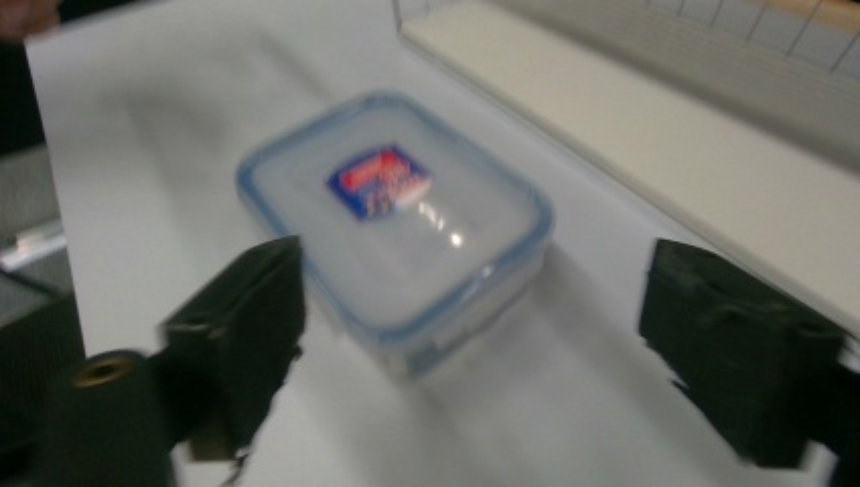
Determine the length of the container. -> about 124 mm
